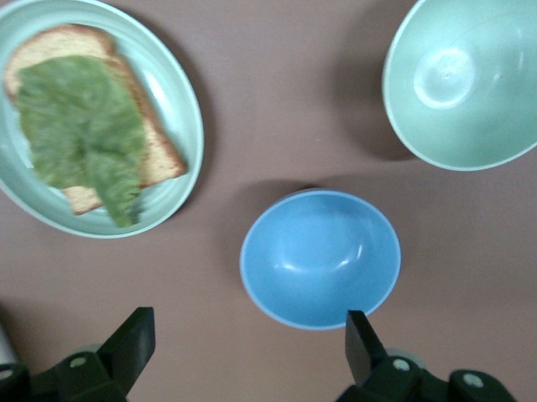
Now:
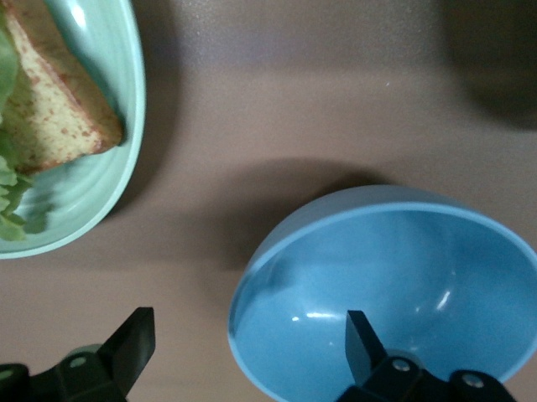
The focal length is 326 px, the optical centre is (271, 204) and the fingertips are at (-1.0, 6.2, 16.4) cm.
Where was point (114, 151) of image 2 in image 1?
[180, 178]
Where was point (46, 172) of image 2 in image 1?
[146, 188]
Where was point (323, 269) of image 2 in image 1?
[290, 236]
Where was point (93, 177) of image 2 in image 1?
[166, 193]
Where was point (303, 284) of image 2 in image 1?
[280, 248]
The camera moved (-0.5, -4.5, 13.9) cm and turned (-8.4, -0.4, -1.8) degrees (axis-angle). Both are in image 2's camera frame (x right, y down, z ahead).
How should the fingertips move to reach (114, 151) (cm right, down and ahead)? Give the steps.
Match in image 1: (180, 178)
Lens distortion: small
Without the rotation = (180, 178) rotated by (8.4, 0.4, 1.8) degrees = (182, 126)
Parallax in x = 182 − 114 = 68 px
Pixels from centre = 182 − 271 = -89 px
Depth = (focal length × move right − pixels from centre × move ahead) / parallax = (326 × (-0.5) − (-89) × 13.9) / 68 = (-163 − (-1237.1)) / 68 = 1074.1 / 68 = 15.8 cm
Right of the camera = (x − centre x) × depth / focal length = (114 − 271) × 15.8 / 326 = -7.6 cm
Down from the camera = (y − centre y) × depth / focal length = (151 − 204) × 15.8 / 326 = -2.6 cm
From the fingertips = (right, down, depth) − fingertips = (-7.6, -2.6, 15.8) − (-1.0, 6.2, 16.4) = (-6.6, -8.8, -0.6) cm
Is that point where the fingertips would close? no
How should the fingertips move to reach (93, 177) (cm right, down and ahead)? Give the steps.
Match in image 1: (166, 193)
Lens distortion: small
Without the rotation = (166, 193) rotated by (8.4, 0.4, 1.8) degrees = (168, 141)
Parallax in x = 168 − 93 = 75 px
Pixels from centre = 168 − 271 = -103 px
Depth = (focal length × move right − pixels from centre × move ahead) / parallax = (326 × (-0.5) − (-103) × 13.9) / 75 = (-163 − (-1431.7)) / 75 = 1268.7 / 75 = 16.9 cm
Right of the camera = (x − centre x) × depth / focal length = (93 − 271) × 16.9 / 326 = -9.2 cm
Down from the camera = (y − centre y) × depth / focal length = (177 − 204) × 16.9 / 326 = -1.4 cm
From the fingertips = (right, down, depth) − fingertips = (-9.2, -1.4, 16.9) − (-1.0, 6.2, 16.4) = (-8.2, -7.6, 0.5) cm
Is that point where the fingertips would close? no
